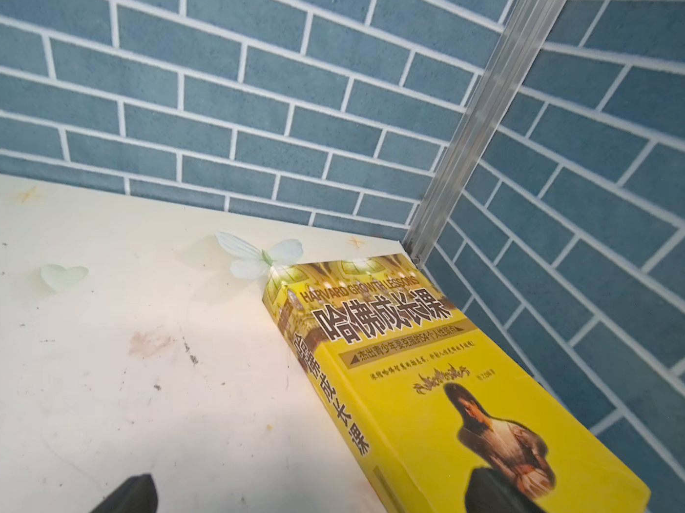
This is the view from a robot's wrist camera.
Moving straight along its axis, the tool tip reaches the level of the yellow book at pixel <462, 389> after 5.3 inches.
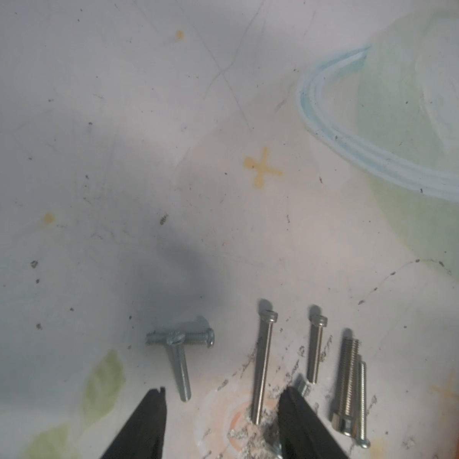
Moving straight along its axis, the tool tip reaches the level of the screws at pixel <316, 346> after 1.7 inches.
